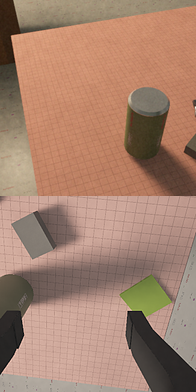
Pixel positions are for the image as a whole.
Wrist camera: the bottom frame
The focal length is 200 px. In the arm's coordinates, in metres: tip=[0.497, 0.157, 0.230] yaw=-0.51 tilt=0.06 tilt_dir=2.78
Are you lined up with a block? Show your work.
Block: pixel (34, 235)
Where the gripper would land: (87, 253)
Offset right in the picture ≈ -0.071 m
Offset up in the picture ≈ 0.031 m
Picture right, in the arm's axes = (cos(yaw), sin(yaw)) = (cos(-0.51), sin(-0.51)) = (0.873, -0.488)
Picture up, in the arm's axes = (-sin(yaw), cos(yaw)) = (0.488, 0.873)
Move = offset right · picture right + offset up · picture up = -0.071 · (0.873, -0.488) + 0.031 · (0.488, 0.873) = (-0.047, 0.062) m
Target = tip + move = (0.497, 0.157) + (-0.047, 0.062) = (0.450, 0.219) m
Length of the move = √((-0.047)² + 0.062²) = 0.078 m
Lined up (within 0.02 m)? 0.078 ≥ 0.02, so no
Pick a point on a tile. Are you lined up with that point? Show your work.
Tile: pixel (146, 296)
Where the gripper would land: (87, 253)
Offset right in the picture ≈ 0.093 m
Offset up in the picture ≈ -0.070 m
Picture right, in the arm's axes = (cos(yaw), sin(yaw)) = (cos(-0.51), sin(-0.51)) = (0.873, -0.488)
Picture up, in the arm's axes = (-sin(yaw), cos(yaw)) = (0.488, 0.873)
Move = offset right · picture right + offset up · picture up = 0.093 · (0.873, -0.488) + (-0.070) · (0.488, 0.873) = (0.047, -0.106) m
Target = tip + move = (0.497, 0.157) + (0.047, -0.106) = (0.544, 0.051) m
Length of the move = √(0.047² + (-0.106)²) = 0.116 m
Lined up (within 0.02 m)? 0.116 ≥ 0.02, so no
